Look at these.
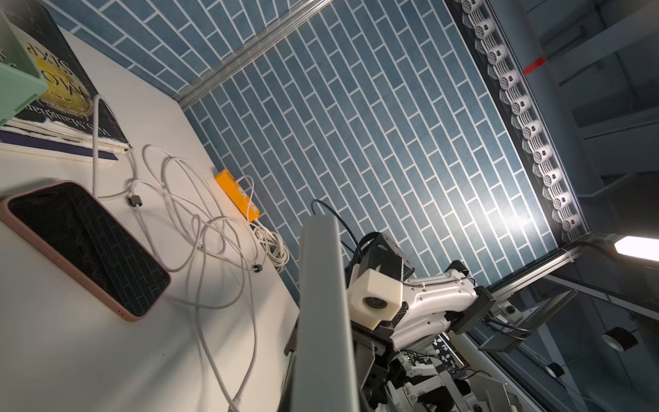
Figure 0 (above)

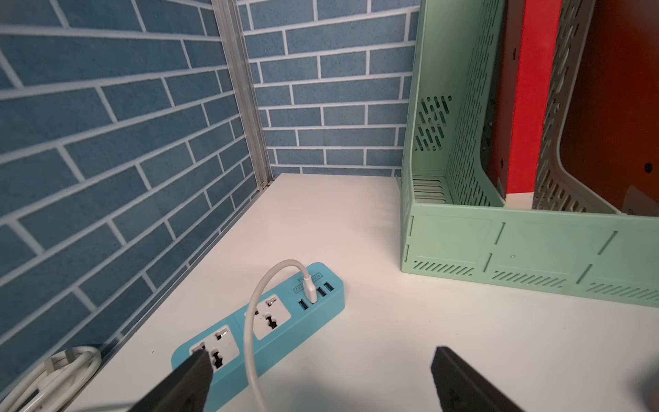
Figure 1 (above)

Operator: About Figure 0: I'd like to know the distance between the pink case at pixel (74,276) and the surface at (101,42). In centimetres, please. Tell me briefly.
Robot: ~47.5cm
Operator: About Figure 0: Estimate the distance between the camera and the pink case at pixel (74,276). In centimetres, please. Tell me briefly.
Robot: About 21.2cm.
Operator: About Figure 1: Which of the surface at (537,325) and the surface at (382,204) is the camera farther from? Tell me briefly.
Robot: It would be the surface at (382,204).
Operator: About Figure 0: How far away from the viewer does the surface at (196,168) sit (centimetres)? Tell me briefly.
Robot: It's roughly 51.7cm from the lens.
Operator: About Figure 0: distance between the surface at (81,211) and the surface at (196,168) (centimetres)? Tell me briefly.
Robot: Approximately 30.0cm.
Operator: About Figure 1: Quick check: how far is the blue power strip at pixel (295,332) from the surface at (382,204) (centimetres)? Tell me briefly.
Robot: About 26.1cm apart.
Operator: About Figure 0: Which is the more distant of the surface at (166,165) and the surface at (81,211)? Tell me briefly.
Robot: That's the surface at (166,165).
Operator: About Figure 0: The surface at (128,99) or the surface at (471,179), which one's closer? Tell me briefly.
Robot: It looks like the surface at (128,99) is nearer.
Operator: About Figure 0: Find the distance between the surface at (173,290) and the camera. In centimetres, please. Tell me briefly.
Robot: Depth: 30.8cm.
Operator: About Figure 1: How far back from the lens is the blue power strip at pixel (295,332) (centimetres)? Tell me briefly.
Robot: It's about 20.8cm away.
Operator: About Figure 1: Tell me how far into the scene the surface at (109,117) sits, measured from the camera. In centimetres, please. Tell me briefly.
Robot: Looks like 27.0cm.
